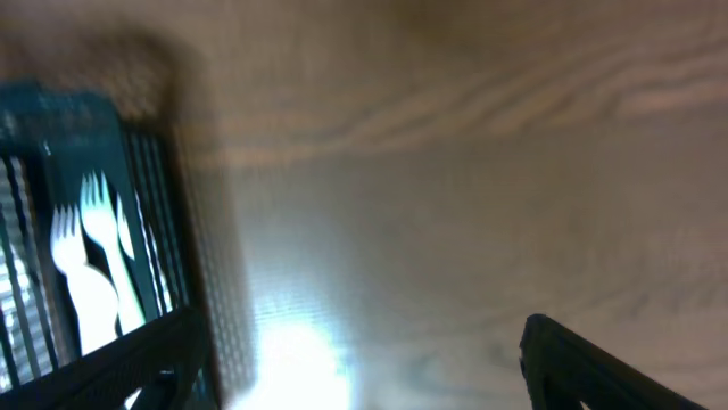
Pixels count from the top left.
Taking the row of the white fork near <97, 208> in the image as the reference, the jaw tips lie below it.
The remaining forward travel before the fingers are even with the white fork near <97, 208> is 0.190 m.
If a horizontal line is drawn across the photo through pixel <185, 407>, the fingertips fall above it.
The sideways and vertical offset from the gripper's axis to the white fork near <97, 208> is 0.211 m left and 0.054 m down.
